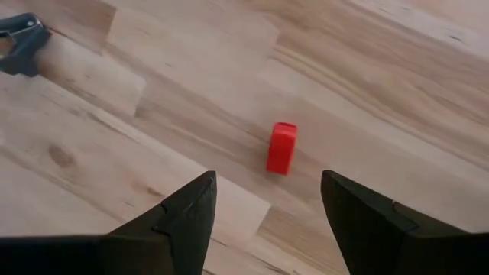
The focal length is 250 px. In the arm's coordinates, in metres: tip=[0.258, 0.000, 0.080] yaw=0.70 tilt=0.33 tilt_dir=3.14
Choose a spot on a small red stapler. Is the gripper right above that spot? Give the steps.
Small red stapler: pixel (281, 147)
Going straight down, the gripper lands at: (289, 149)
Offset right in the picture ≈ -0.005 m
Offset up in the picture ≈ 0.000 m
Picture right, in the arm's axes = (cos(yaw), sin(yaw)) = (cos(0.70), sin(0.70)) = (0.765, 0.644)
Picture up, in the arm's axes = (-sin(yaw), cos(yaw)) = (-0.644, 0.765)
Move = offset right × picture right + offset up × picture up = -0.005 × (0.765, 0.644) + 0.000 × (-0.644, 0.765) = (-0.004, -0.003) m
New position = tip + move = (0.258, 0.000) + (-0.004, -0.003) = (0.254, -0.003) m
Distance to move = √((-0.004)² + (-0.003)²) = 0.005 m
Lined up (within 0.02 m)? 0.005 < 0.02, so yes
